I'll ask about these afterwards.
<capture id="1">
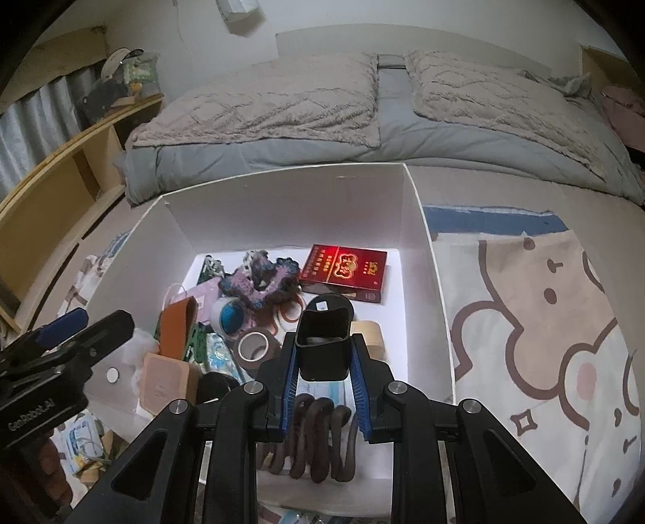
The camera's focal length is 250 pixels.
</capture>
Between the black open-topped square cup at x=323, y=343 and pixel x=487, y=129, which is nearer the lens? The black open-topped square cup at x=323, y=343
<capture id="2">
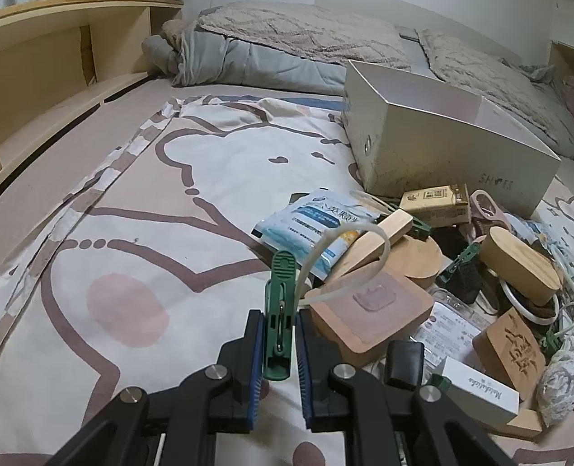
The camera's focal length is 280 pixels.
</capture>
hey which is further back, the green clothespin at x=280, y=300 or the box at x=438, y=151 The box
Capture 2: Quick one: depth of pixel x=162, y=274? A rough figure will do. Roughly 7in
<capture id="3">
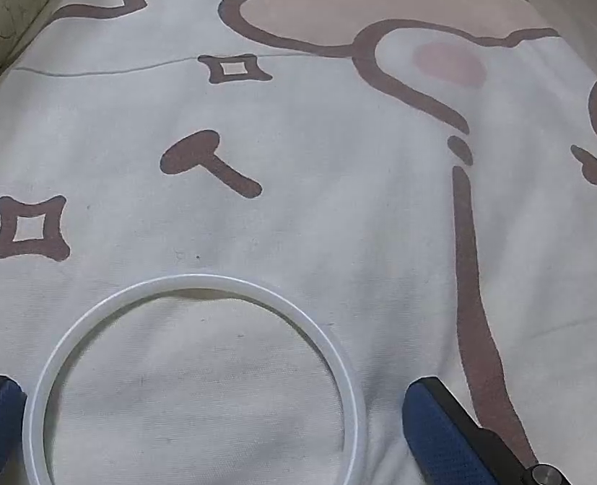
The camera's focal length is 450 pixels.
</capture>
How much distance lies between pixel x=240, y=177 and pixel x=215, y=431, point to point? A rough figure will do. Roughly 3in
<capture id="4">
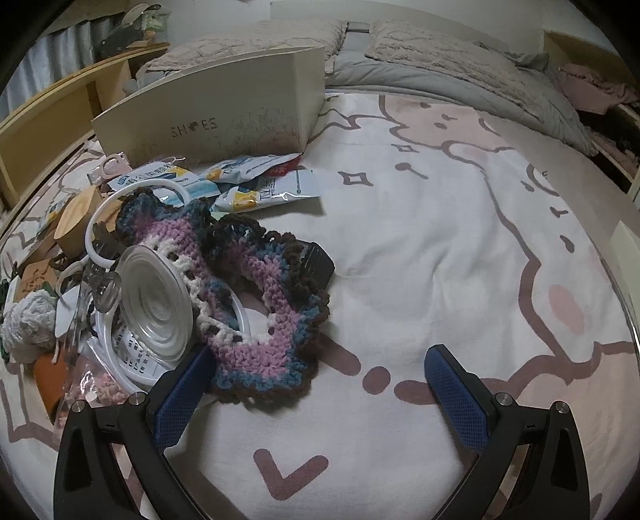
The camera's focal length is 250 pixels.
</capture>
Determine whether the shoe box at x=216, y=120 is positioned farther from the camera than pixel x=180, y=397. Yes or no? Yes
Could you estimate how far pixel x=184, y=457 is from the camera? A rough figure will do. Roughly 3in
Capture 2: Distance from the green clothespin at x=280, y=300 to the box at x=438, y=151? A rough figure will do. Roughly 10in
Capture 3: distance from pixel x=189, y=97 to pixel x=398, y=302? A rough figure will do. Roughly 4in
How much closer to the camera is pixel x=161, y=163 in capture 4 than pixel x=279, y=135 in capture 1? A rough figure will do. 13in
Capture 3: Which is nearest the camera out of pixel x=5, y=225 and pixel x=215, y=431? Pixel x=215, y=431
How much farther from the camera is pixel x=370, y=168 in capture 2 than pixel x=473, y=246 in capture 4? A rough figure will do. 6in
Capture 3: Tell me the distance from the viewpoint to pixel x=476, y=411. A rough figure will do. Roughly 4in
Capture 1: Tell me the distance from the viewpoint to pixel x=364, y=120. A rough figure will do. Roughly 19in
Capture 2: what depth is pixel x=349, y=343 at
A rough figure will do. Roughly 6in
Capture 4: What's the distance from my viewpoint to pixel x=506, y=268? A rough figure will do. Roughly 5in
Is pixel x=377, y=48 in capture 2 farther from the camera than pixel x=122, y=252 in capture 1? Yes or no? Yes
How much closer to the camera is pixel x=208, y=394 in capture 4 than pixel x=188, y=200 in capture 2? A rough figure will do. 6in
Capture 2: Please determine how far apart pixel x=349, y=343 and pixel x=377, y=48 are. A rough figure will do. Roughly 35in
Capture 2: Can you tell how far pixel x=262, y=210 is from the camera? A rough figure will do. Roughly 10in
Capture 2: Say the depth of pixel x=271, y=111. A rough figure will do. Roughly 18in
